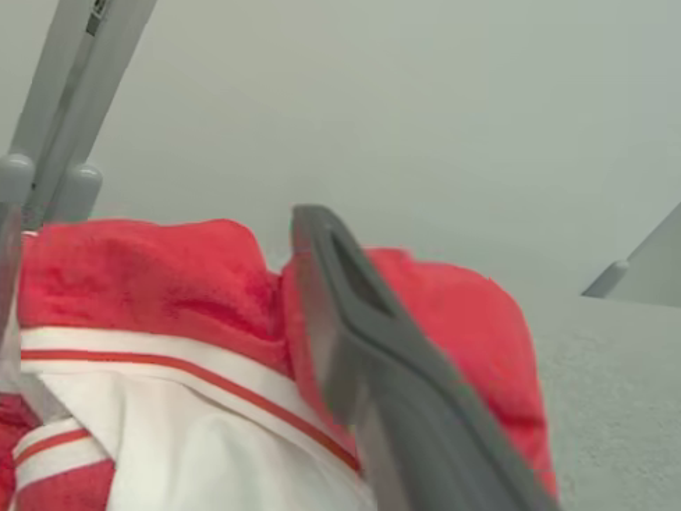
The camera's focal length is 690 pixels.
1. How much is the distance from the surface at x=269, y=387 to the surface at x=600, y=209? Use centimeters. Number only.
98.4
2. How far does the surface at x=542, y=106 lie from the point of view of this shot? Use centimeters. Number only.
89.6
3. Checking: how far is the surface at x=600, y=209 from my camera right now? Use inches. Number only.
44.3
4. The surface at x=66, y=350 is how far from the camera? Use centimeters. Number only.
22.4
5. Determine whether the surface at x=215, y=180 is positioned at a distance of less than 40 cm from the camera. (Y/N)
N.
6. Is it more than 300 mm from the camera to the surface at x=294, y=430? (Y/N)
N.
